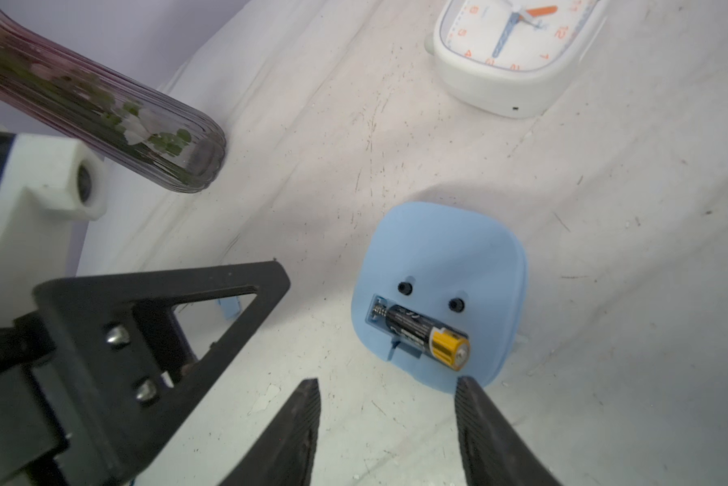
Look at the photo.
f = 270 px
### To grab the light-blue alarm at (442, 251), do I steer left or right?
It's right for the light-blue alarm at (442, 251).

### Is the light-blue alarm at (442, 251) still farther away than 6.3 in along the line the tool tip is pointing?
no

